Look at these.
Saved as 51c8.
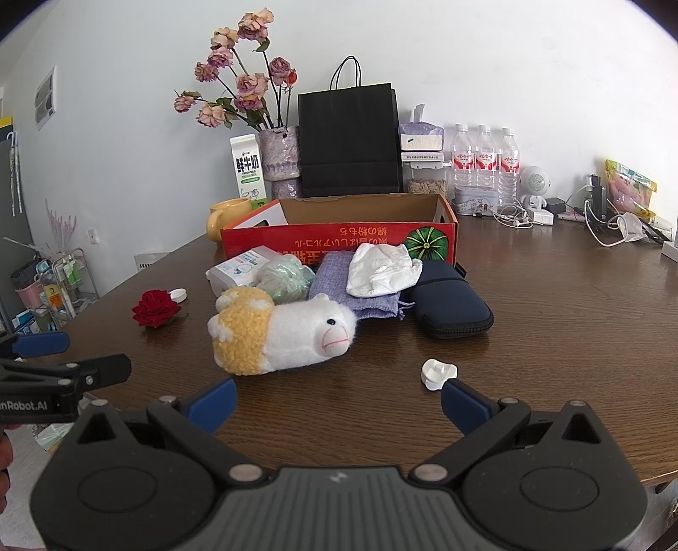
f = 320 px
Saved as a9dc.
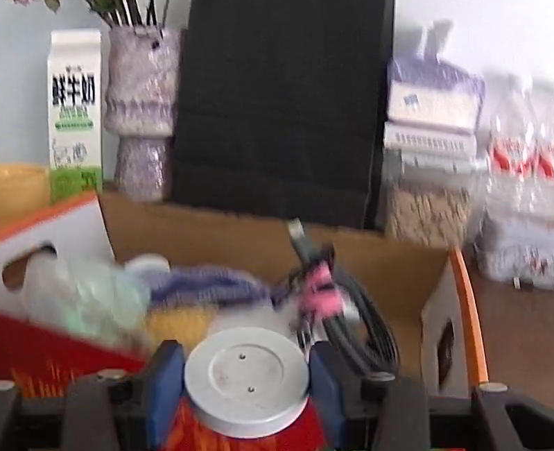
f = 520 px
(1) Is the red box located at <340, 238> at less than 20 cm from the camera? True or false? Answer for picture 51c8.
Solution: false
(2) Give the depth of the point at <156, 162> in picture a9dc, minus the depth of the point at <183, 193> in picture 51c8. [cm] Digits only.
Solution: -34.9
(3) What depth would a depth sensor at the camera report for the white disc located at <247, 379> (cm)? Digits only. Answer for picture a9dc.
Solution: 13.4
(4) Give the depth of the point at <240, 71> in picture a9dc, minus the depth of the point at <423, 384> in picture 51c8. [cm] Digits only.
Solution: 37.4
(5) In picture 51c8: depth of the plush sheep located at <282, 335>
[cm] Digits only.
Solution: 23.1
